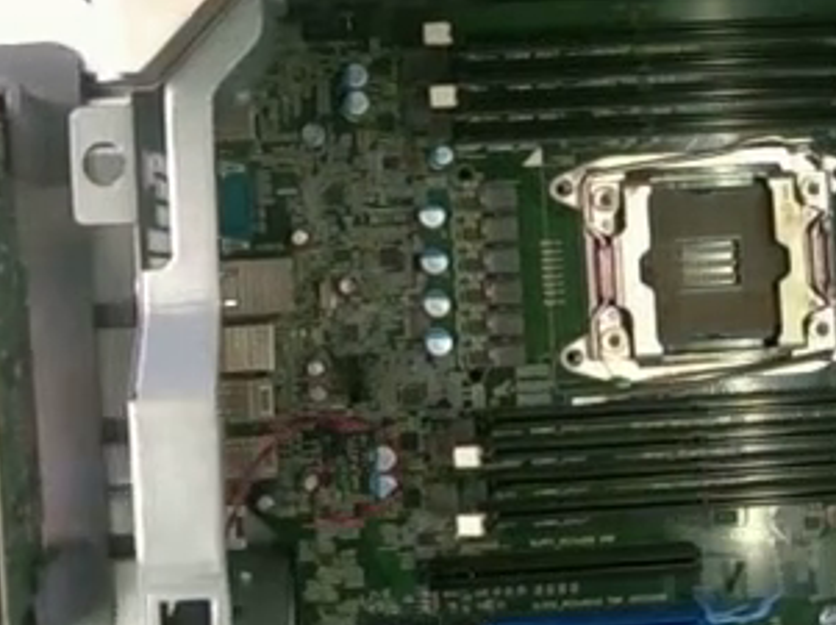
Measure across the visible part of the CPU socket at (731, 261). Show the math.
True size ~ 8.2 cm
Edge pixels: (587, 271), (830, 255)
Size in pixels = sqrt((830 - 587)**2 + (271 - 255)**2) = 244 px
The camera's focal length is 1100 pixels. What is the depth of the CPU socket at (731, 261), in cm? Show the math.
Depth = focal length * true size / size in pixels = 1100 * 8.2 / 244 = 37.0 cm
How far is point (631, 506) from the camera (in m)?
0.360
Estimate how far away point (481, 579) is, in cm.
35.6
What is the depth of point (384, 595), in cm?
36.0
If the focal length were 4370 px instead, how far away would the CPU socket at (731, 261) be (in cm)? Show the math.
Depth = focal length * true size / size in pixels = 4370 * 8.2 / 244 = 146.9 cm
